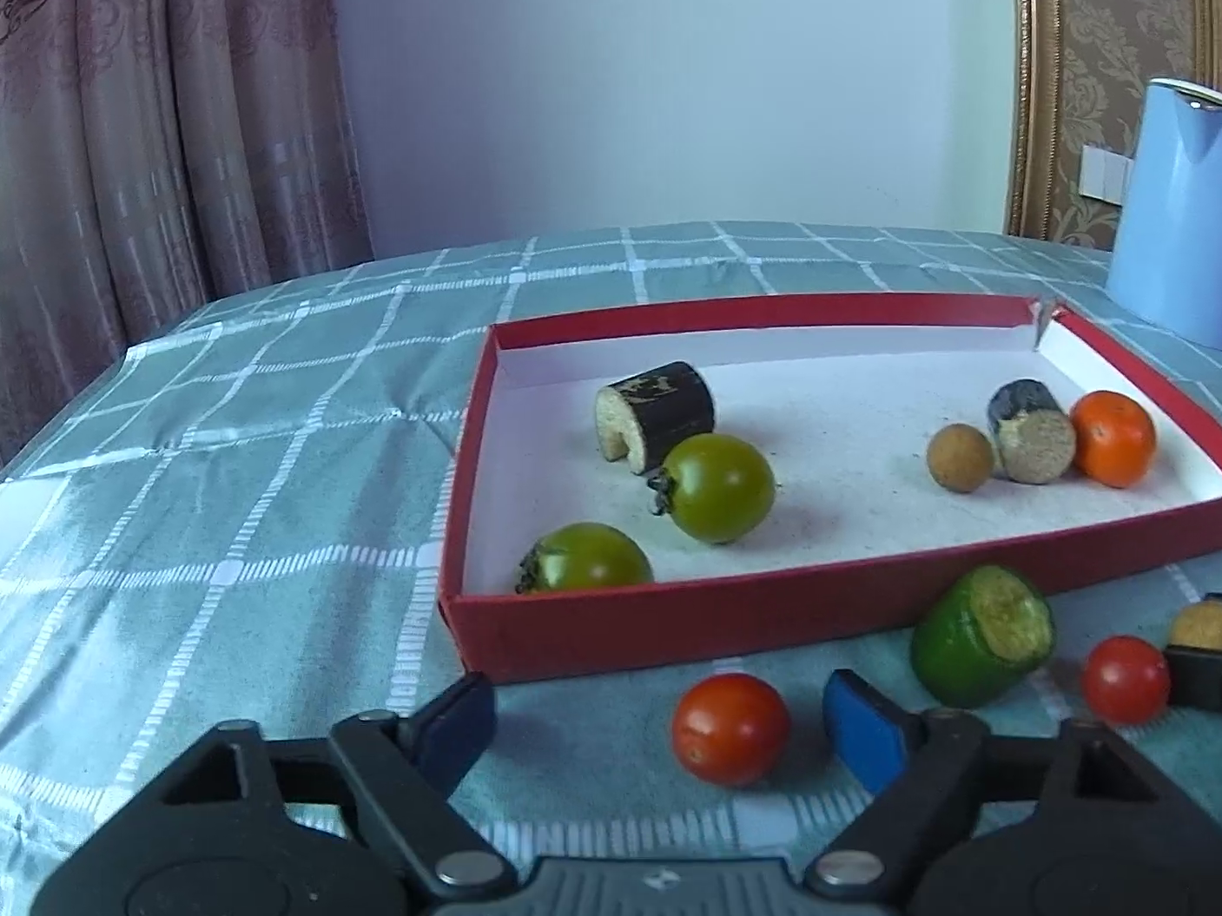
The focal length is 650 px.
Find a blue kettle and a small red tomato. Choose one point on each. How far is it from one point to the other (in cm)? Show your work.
Blue kettle: pixel (1183, 267), depth ≈ 38.3 cm
Small red tomato: pixel (729, 729), depth ≈ 13.4 cm
Difference across the image ≈ 50.5 cm
Depth difference = 38.3 - 13.4 = 24.9 cm
Total distance = sqrt(difference across the image^2 + depth difference^2) = sqrt(50.5^2 + 24.9^2) = 56.3 cm
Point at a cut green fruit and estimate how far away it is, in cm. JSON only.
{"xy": [990, 632], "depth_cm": 14.4}
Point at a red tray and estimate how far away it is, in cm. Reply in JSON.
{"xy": [841, 385], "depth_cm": 29.9}
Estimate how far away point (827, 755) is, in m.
0.148
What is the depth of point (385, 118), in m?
0.998
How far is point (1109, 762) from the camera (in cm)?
7.5
